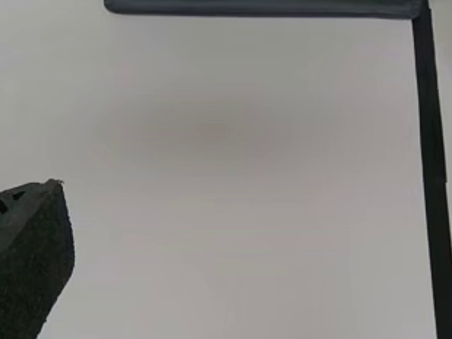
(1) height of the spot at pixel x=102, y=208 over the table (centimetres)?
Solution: 0.0 cm
